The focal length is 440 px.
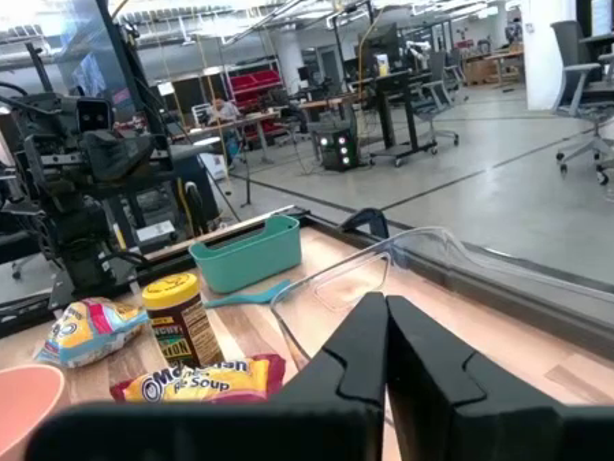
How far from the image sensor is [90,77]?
127.2cm

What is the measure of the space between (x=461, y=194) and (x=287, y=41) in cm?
263.5

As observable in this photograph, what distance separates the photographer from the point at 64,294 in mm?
696

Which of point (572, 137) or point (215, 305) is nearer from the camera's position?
point (215, 305)

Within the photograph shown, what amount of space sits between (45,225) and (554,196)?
316.9 centimetres

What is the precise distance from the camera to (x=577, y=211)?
2.655 m

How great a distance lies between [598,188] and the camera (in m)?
2.932

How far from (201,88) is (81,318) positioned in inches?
178.33

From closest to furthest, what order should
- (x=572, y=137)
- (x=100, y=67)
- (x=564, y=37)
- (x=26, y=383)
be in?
(x=26, y=383), (x=100, y=67), (x=564, y=37), (x=572, y=137)

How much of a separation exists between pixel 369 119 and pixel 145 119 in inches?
177.37

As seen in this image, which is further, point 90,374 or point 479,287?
point 90,374

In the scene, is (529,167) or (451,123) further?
(451,123)

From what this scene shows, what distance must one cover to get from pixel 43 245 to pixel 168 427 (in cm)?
76.3

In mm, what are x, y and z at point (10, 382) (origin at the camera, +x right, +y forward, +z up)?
(-249, 391, -128)

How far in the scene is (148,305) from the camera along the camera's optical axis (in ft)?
1.274

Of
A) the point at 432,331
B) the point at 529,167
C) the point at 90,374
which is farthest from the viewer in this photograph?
the point at 529,167

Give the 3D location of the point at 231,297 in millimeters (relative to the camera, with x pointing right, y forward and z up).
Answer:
(-98, 598, -89)

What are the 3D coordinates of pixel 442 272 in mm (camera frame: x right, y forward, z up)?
(157, 499, -49)

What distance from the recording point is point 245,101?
4.917m

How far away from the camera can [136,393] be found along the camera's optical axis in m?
0.357

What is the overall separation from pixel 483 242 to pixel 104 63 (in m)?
2.145

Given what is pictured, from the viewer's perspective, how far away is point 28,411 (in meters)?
0.386

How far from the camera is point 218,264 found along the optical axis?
1.989 feet
